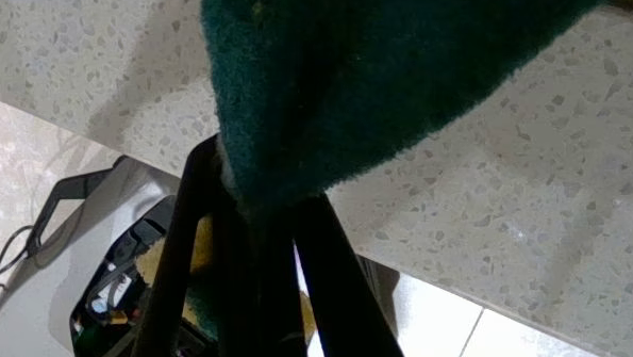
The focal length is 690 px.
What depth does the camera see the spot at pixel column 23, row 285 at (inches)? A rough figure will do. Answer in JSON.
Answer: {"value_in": 40}
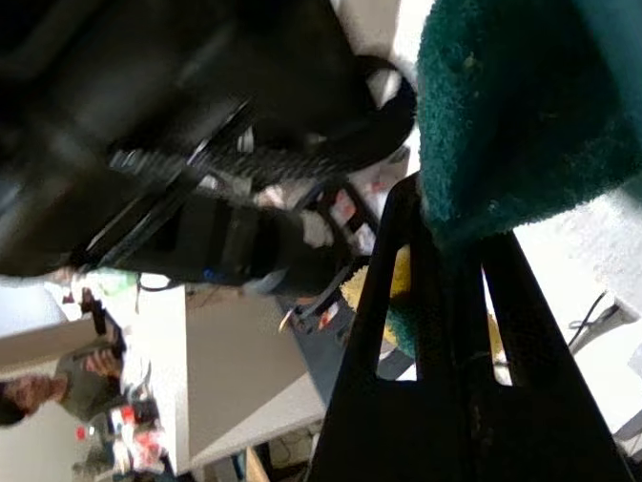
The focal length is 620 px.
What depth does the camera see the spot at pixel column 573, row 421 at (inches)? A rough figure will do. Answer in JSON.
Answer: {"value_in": 3}
